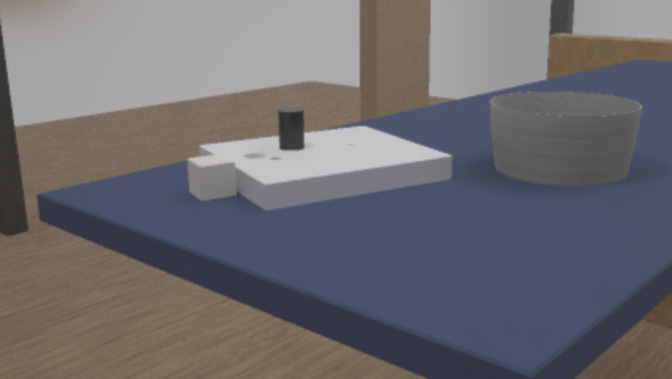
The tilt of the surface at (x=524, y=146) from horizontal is 83°.
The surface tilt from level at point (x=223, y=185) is 90°.
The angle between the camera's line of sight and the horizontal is 16°.
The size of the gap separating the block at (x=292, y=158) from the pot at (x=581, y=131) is 0.057 metres.
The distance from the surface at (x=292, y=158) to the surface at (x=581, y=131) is 0.294 metres.
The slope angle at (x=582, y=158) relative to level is 83°.
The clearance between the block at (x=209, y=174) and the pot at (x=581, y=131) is 0.280 metres.
